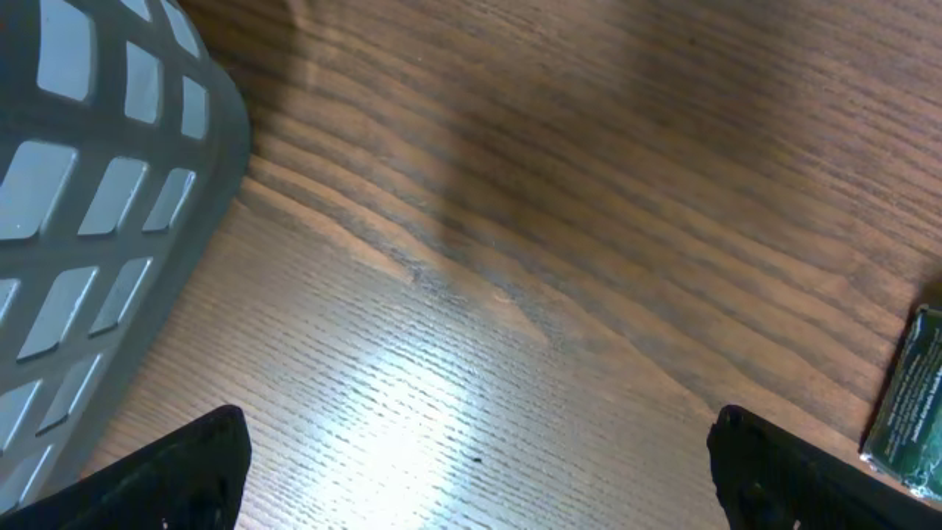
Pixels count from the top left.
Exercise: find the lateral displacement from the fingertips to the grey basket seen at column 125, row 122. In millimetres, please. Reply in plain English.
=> The left/right displacement of the grey basket seen at column 125, row 122 relative to the tool tip is 88 mm left.
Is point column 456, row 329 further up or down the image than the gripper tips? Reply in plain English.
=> In the image, point column 456, row 329 appears further up.
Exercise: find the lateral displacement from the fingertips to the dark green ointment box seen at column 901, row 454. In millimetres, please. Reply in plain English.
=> The left/right displacement of the dark green ointment box seen at column 901, row 454 relative to the tool tip is 155 mm right.
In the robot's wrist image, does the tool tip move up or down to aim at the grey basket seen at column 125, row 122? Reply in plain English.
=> Judging by the wrist camera, the tool tip reaches alignment with the grey basket seen at column 125, row 122 by moving up.
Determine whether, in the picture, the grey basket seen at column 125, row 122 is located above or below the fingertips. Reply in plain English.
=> In the picture, the grey basket seen at column 125, row 122 is above the fingertips.
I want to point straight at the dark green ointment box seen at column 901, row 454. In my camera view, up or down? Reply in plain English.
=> Seen from the hand camera, aiming at the dark green ointment box seen at column 901, row 454 calls for a shift down.
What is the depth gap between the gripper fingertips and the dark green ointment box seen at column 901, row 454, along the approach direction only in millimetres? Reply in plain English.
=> Ignoring sideways offset, the dark green ointment box seen at column 901, row 454 is ahead of the fingertips along the tool axis by 54 mm.
